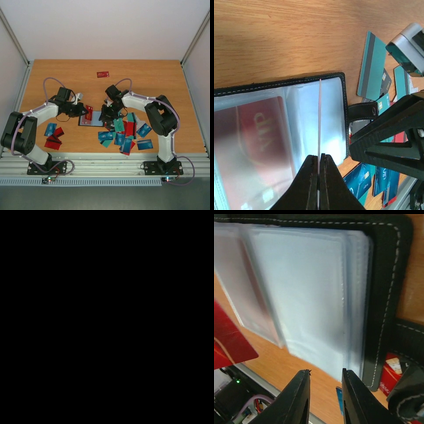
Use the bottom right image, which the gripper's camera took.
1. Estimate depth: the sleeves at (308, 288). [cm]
~8.9 centimeters.
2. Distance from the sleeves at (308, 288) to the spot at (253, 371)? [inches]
~12.3 inches.
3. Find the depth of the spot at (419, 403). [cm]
~7.6 centimeters.
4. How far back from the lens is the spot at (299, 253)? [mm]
~79 millimeters.
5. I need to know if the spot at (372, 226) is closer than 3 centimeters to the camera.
No.
